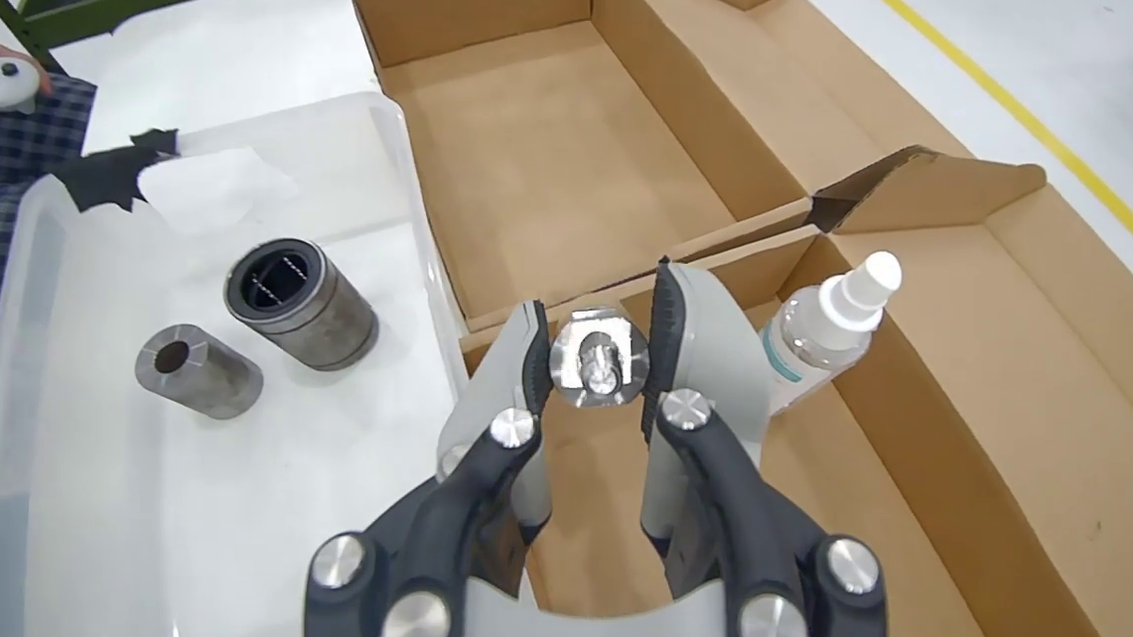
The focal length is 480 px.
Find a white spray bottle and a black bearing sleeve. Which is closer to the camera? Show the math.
White spray bottle: at (823, 333), depth ≈ 19.5 cm
Black bearing sleeve: at (300, 302), depth ≈ 23.1 cm
Comparison: 19.5 < 23.1
Closer: white spray bottle
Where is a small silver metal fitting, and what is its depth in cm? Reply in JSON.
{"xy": [594, 374], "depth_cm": 11.1}
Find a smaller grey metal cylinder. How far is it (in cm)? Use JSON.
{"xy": [200, 370], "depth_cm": 23.4}
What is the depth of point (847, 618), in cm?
6.3
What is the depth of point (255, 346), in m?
0.293
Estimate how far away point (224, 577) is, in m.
0.234
